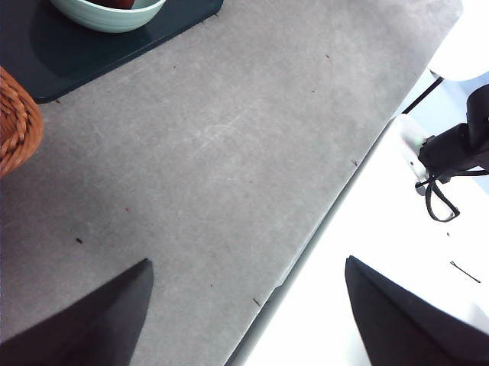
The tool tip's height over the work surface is 18 centimetres.
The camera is 30 centimetres above the work surface.
